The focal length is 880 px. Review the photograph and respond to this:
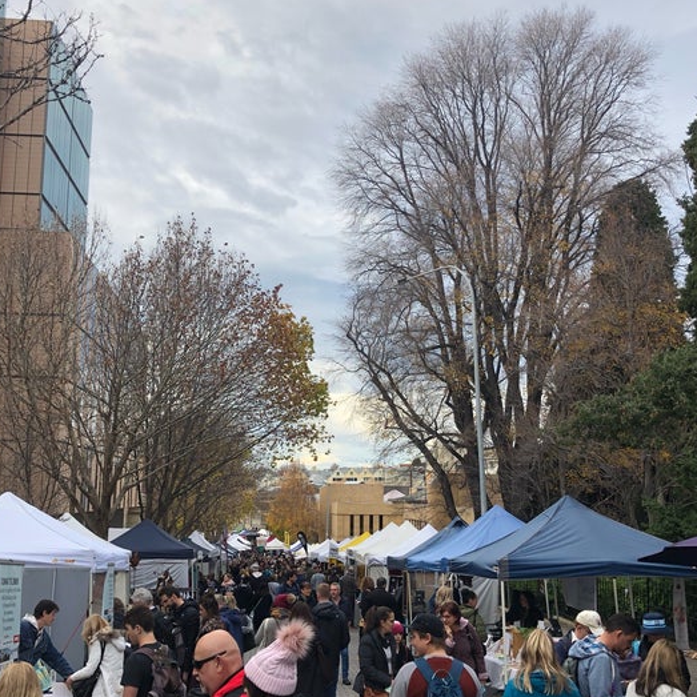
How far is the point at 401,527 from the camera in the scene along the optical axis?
29317 millimetres

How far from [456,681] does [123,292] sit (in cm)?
1820

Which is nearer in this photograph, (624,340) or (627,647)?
(627,647)

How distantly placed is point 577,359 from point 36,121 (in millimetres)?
28106

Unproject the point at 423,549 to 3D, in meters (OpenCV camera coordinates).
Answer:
(1.62, 4.36, 19.00)

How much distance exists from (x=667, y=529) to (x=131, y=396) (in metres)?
13.2

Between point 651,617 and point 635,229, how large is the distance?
24482 millimetres

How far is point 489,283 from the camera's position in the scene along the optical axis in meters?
29.8

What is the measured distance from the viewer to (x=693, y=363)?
14.6 metres

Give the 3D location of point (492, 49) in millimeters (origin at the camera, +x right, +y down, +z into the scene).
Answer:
(5141, -10660, 31698)

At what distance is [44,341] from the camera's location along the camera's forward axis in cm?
2125

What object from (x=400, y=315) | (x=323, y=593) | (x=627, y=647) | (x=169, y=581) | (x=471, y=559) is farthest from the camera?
(x=400, y=315)

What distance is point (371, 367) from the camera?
30.4m

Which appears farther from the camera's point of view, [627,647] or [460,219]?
[460,219]

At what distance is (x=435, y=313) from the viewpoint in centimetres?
3075

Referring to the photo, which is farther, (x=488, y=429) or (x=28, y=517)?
(x=488, y=429)

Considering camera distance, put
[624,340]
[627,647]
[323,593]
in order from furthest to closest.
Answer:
[624,340]
[323,593]
[627,647]

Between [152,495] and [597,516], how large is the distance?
21999 mm

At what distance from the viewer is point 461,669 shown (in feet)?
16.3

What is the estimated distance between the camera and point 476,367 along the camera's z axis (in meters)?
23.1

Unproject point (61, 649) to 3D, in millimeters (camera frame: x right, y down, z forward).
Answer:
(-4085, 4295, 12428)

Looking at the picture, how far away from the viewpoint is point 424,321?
30.8 m

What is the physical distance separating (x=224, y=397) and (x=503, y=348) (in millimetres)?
10164
